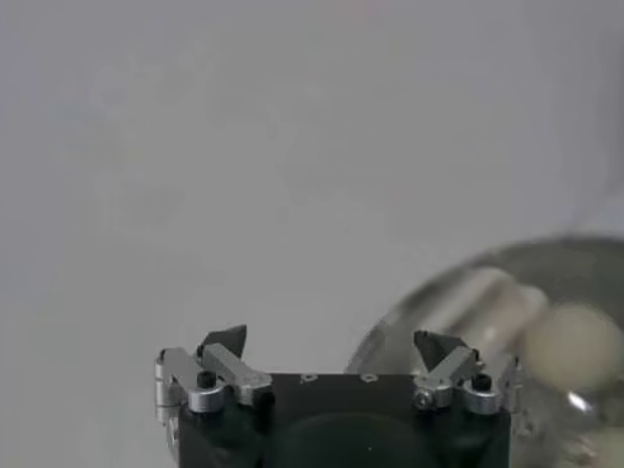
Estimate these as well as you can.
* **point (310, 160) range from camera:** 556 millimetres
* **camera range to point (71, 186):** 472 millimetres
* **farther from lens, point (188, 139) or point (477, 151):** point (477, 151)
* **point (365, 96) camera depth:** 578 millimetres
